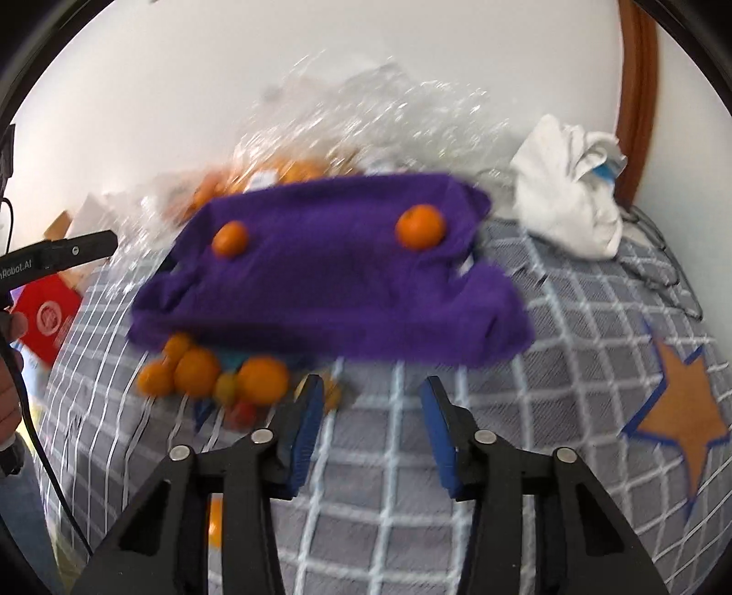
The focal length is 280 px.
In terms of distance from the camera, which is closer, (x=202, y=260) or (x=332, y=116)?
(x=202, y=260)

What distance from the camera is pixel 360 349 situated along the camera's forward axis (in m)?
0.191

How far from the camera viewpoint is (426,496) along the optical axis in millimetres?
135

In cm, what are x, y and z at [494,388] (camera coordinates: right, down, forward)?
(8.2, 5.2, 17.1)

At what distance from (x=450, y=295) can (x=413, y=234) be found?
0.218 feet

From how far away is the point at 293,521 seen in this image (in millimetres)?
132

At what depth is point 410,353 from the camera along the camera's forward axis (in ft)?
0.611

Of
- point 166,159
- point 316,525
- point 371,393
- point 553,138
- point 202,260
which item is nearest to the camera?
point 316,525

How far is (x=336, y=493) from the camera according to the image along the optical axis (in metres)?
0.142

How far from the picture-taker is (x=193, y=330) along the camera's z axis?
0.201 meters

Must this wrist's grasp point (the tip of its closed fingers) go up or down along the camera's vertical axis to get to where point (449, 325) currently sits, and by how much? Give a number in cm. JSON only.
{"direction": "up", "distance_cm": 2.8}

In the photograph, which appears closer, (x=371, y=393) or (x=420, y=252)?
(x=371, y=393)

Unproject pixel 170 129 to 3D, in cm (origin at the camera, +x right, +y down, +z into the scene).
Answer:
(-40.3, -36.6, 36.6)

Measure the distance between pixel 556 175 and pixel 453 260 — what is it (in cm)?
14.7

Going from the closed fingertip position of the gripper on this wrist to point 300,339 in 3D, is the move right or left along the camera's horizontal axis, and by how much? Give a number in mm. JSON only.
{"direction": "left", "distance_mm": 51}

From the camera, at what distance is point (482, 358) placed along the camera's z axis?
0.179 m

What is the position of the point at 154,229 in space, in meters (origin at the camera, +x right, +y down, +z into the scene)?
(-0.339, -0.128, 0.330)

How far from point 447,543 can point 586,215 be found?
0.284 meters

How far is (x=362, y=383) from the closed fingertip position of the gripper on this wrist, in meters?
0.061

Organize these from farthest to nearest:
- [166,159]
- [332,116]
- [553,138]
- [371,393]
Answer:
[166,159], [332,116], [553,138], [371,393]

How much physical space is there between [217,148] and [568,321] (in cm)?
60.1

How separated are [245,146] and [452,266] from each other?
38.4 centimetres

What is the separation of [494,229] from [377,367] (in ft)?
0.636

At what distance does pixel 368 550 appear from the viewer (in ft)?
0.381

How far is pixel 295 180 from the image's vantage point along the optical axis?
1.183 ft

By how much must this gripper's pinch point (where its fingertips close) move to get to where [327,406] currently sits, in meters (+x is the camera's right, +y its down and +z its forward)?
(-0.028, 0.023, 0.038)

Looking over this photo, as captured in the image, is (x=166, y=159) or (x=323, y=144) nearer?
(x=323, y=144)
